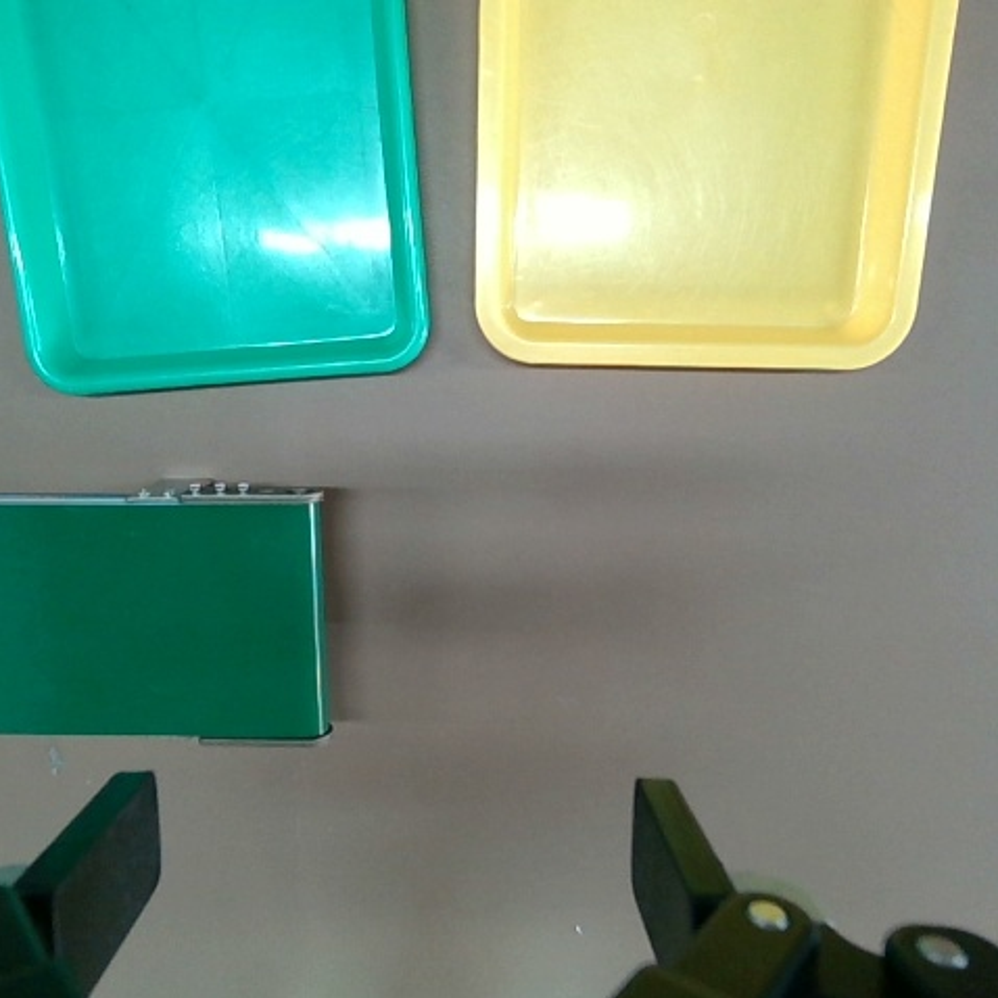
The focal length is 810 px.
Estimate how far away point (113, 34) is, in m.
0.48
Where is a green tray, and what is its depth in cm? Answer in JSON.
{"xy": [207, 178], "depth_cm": 50.0}
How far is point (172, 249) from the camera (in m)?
0.51
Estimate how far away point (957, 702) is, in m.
0.56
